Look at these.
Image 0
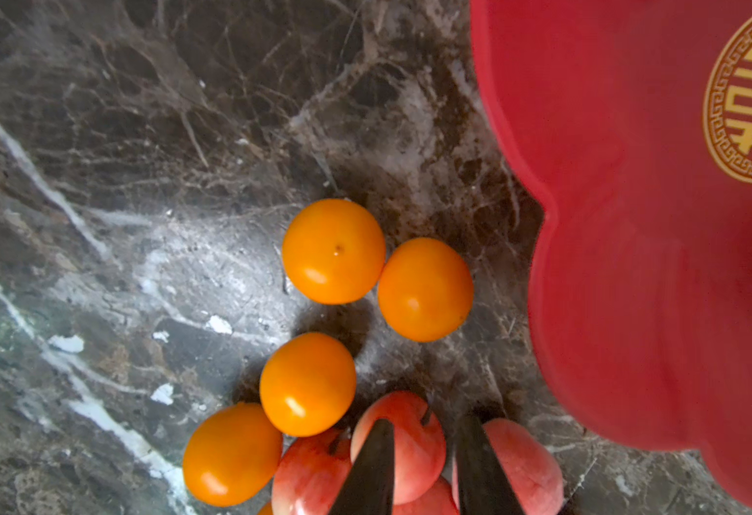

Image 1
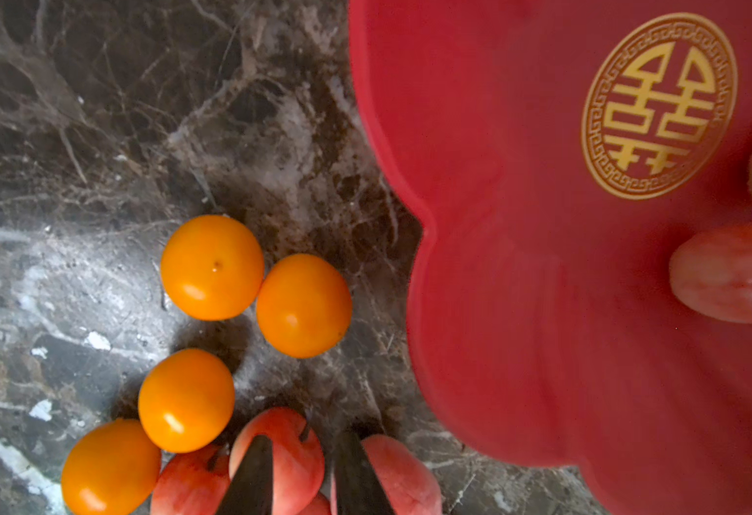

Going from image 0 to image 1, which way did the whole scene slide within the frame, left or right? left
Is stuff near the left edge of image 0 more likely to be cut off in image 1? yes
